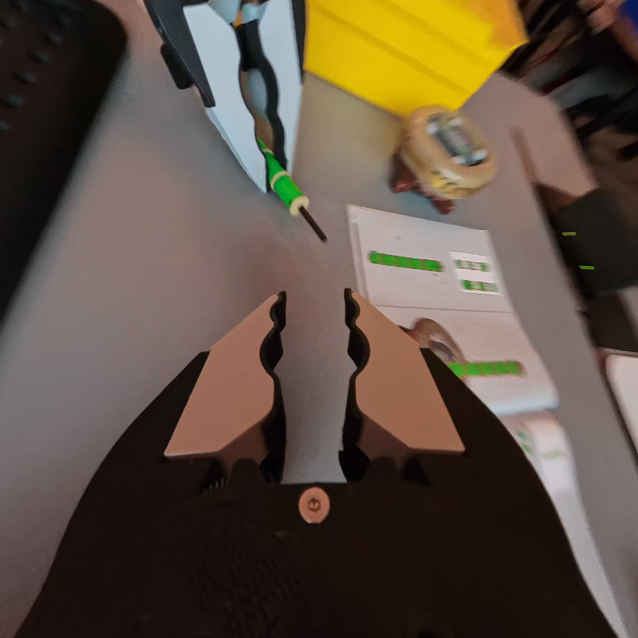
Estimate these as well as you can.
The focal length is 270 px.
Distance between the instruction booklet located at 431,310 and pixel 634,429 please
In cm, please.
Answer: It comes to 25.5 cm.
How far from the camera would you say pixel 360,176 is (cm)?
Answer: The depth is 26.9 cm.
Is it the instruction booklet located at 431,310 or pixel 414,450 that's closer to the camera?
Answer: It looks like pixel 414,450 is nearer.
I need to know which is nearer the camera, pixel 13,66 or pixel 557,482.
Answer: Pixel 13,66, I think.
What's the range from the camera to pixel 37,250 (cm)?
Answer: 15.3 cm or so.
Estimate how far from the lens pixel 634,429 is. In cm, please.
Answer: Roughly 27.3 cm from the viewpoint.
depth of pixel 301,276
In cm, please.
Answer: Pixel 301,276 sits about 20.6 cm away.
